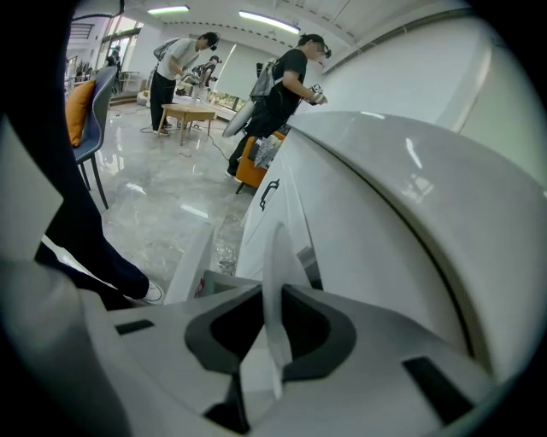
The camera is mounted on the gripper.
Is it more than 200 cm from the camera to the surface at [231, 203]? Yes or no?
No
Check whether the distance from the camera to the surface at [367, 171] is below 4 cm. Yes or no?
No
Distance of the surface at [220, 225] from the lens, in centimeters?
87 cm
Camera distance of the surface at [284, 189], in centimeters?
33 cm
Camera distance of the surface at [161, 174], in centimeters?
88 cm
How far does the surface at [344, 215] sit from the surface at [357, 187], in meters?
0.03 m
